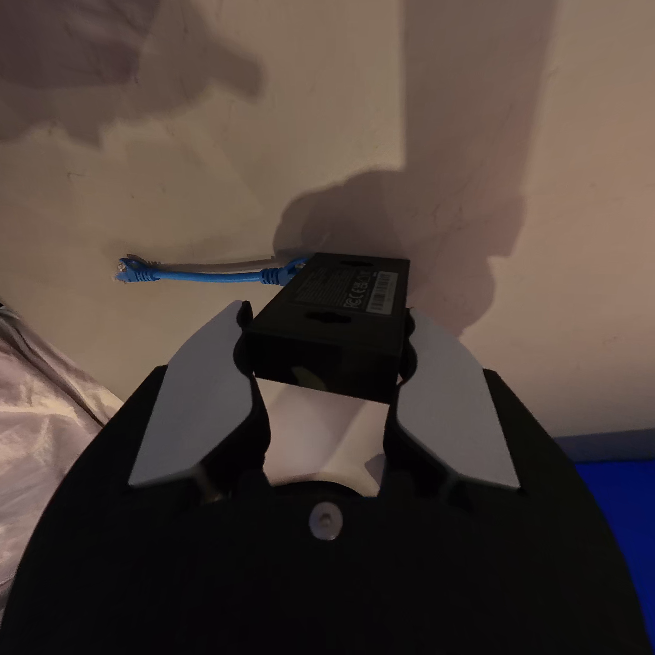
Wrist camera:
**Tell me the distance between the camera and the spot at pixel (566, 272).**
133 mm or so.

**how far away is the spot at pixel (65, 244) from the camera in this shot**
212 mm, roughly.

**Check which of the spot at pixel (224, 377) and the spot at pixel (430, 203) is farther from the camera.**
I'd go with the spot at pixel (430, 203).

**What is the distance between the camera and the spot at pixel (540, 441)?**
About 67 mm from the camera.

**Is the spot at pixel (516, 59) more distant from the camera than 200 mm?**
Nope

